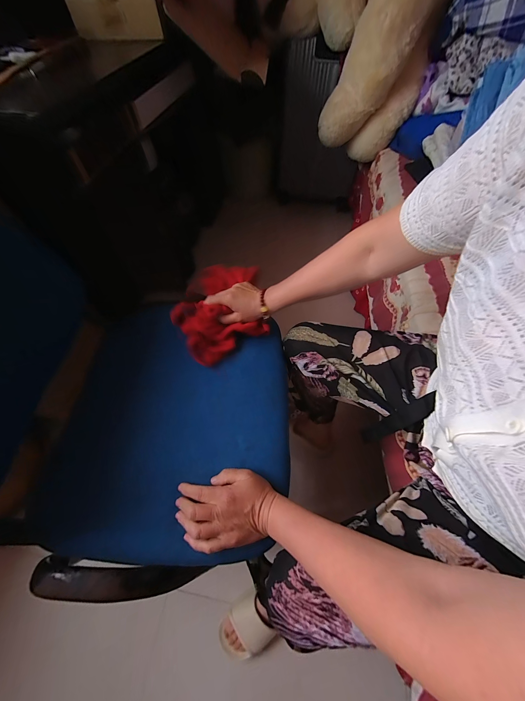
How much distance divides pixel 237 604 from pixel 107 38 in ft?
5.409

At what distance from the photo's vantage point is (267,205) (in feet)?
5.118

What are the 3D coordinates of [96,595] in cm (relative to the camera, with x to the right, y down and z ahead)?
(-21.1, 31.1, 31.5)

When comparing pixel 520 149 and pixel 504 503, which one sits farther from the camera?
pixel 504 503

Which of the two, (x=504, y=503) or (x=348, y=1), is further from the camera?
(x=348, y=1)

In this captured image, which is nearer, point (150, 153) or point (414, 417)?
point (414, 417)

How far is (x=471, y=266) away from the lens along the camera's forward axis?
231 mm

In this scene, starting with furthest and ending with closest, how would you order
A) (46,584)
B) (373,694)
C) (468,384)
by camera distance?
(373,694), (46,584), (468,384)

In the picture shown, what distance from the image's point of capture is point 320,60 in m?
1.080

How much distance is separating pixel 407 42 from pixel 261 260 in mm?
1171

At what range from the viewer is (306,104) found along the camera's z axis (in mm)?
1169

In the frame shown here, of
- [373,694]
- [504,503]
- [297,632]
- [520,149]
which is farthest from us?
[373,694]

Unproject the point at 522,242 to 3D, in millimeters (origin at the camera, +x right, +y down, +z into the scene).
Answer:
(190, -79, 181)

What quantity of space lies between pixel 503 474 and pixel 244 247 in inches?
70.75

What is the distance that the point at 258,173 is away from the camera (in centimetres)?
136.2

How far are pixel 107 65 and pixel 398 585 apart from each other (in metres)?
1.292

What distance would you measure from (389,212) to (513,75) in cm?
82.2

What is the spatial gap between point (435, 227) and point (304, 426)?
0.672 metres

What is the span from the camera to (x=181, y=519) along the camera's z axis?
35.1 centimetres

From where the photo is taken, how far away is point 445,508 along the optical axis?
327 mm

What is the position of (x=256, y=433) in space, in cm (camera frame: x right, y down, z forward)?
(-1.1, 14.2, 42.5)

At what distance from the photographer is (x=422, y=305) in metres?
0.629

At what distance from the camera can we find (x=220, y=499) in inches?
13.51
